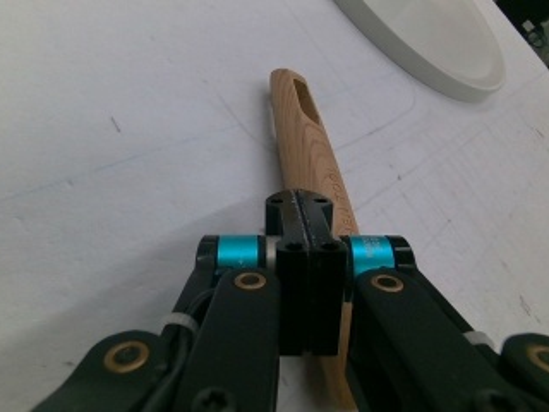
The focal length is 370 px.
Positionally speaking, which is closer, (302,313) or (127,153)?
(302,313)

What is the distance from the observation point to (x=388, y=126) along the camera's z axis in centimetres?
19.5

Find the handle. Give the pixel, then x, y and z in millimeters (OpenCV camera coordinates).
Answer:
(307, 129), at (11, -26, 125)

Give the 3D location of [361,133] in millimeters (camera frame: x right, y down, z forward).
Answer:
(41, -35, 178)

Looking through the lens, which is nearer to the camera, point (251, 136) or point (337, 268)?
point (337, 268)

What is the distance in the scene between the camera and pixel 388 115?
0.655 feet

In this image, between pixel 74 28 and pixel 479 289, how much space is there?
0.634 ft

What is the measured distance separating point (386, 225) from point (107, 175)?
0.110 m

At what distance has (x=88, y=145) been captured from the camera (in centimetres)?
10.2

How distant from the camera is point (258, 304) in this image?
6.3 cm

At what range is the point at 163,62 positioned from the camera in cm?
13.1

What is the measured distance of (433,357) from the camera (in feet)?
0.175

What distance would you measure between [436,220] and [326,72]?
89mm

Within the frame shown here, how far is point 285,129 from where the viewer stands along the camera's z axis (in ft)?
0.434

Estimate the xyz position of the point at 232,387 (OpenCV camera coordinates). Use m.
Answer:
(-0.005, 0.023, 0.048)

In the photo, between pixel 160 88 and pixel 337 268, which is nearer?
pixel 337 268

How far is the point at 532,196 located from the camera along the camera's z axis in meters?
0.256

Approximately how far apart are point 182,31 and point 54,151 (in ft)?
0.245
